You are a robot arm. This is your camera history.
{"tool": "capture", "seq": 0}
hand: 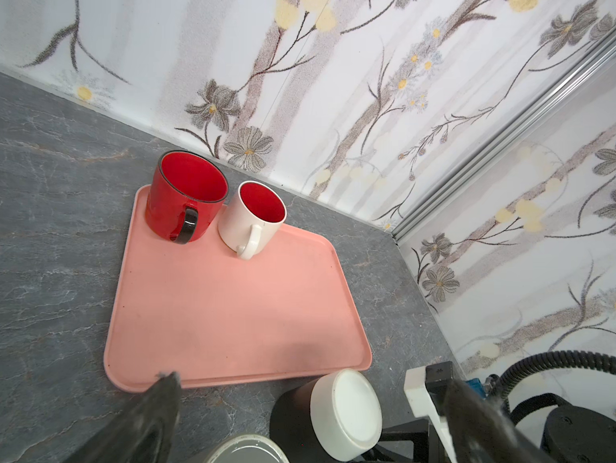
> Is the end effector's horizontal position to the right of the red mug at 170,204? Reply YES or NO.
YES
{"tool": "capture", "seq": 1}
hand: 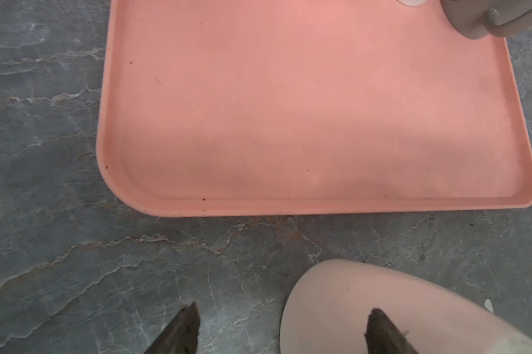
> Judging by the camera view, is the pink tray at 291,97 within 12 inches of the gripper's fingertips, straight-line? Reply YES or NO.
YES
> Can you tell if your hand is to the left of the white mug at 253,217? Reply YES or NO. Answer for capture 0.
NO
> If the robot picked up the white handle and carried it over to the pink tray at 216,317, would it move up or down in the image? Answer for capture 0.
down
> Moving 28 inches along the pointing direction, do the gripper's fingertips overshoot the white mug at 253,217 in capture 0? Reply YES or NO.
YES
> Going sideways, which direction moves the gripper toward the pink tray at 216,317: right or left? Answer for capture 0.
left
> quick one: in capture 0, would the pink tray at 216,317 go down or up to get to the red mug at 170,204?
up
